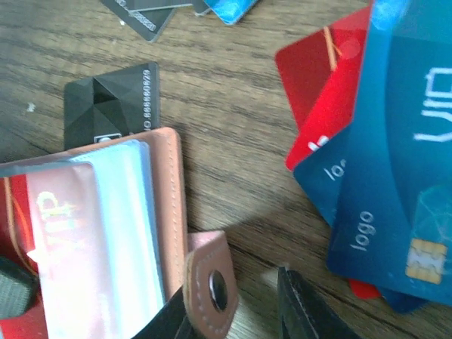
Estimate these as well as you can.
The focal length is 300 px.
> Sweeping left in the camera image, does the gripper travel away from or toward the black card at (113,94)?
toward
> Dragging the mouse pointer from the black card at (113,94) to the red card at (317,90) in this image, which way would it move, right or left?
right
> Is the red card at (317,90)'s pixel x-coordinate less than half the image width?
no
